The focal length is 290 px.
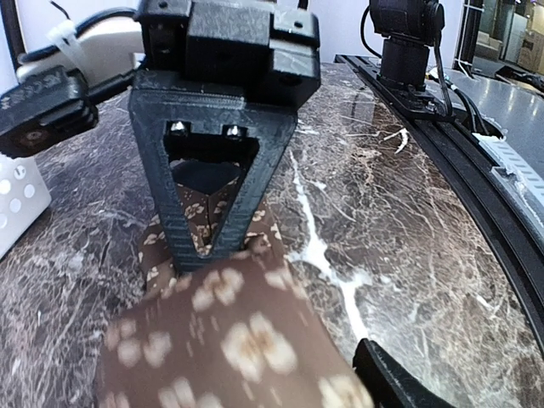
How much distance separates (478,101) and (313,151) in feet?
1.099

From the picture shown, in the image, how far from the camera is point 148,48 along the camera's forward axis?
0.094 m

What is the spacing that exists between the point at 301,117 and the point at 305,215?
0.138 m

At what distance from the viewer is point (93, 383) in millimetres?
91

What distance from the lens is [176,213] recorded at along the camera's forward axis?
10.5 centimetres

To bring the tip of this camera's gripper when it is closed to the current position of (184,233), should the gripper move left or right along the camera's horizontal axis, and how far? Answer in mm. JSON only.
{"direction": "left", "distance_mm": 32}

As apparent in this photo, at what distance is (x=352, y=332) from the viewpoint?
0.111 metres

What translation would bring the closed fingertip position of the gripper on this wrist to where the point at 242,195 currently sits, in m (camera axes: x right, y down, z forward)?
(-0.011, -0.058, 0.019)

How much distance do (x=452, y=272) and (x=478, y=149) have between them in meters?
0.180

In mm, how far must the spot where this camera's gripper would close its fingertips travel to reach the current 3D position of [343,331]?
36

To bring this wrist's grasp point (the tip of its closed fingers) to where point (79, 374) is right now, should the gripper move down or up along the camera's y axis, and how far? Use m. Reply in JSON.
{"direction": "down", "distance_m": 0.018}

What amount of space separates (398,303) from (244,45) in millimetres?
123

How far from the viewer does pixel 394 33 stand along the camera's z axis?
28.4 centimetres

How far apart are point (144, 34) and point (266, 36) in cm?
4.6

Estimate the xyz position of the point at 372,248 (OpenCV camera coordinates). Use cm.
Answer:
(5.7, 2.3, 14.6)

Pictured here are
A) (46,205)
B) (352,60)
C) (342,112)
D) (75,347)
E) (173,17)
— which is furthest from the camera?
(352,60)

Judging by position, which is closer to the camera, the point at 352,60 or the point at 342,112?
the point at 342,112

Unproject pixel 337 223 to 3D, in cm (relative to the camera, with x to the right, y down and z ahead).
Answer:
(4.1, 1.0, 16.0)

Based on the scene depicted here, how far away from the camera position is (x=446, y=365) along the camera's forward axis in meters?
0.094

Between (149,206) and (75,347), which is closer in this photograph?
(75,347)

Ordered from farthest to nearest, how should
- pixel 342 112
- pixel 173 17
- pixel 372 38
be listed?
pixel 372 38, pixel 342 112, pixel 173 17

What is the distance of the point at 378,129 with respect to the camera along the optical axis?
252 millimetres

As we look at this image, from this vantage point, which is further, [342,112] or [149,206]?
[342,112]

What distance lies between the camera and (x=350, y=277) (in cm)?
13.3

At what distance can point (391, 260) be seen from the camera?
13.9 cm

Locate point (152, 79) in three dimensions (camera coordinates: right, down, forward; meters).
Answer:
(-0.042, -0.047, 0.097)

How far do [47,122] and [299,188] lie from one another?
147 millimetres
